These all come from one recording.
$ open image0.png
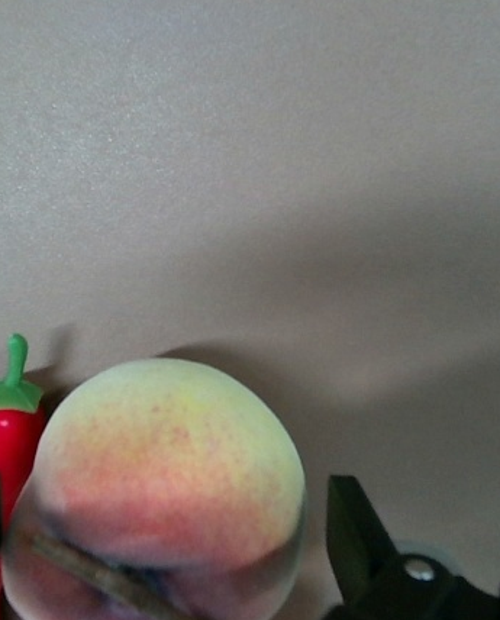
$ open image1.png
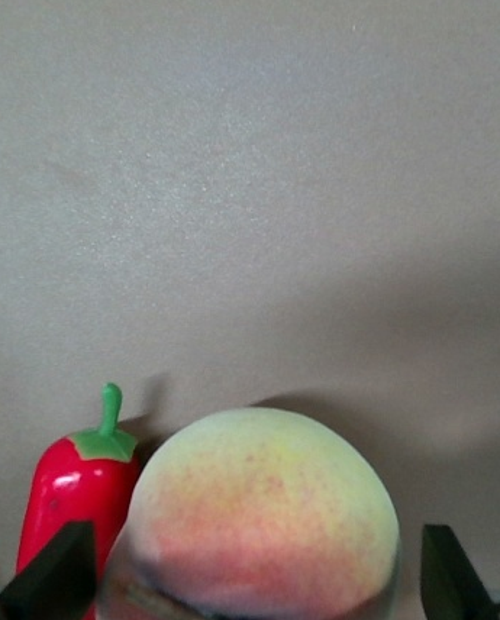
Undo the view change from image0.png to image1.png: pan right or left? right
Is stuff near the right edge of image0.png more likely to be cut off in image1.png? yes
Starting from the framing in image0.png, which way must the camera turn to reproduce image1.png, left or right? left
